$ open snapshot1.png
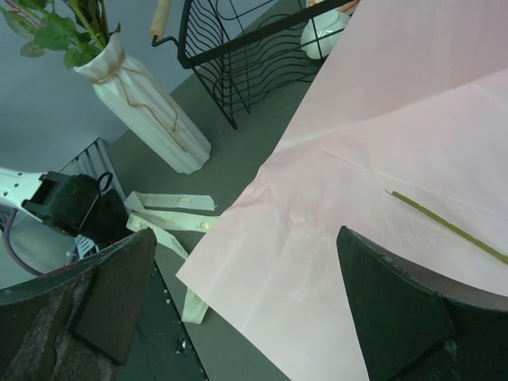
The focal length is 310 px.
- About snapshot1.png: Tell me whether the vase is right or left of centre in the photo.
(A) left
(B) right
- A
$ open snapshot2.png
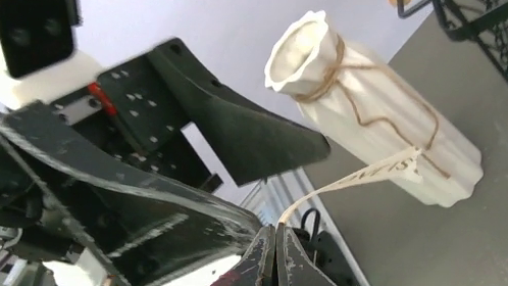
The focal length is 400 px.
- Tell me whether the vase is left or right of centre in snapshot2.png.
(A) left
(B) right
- B
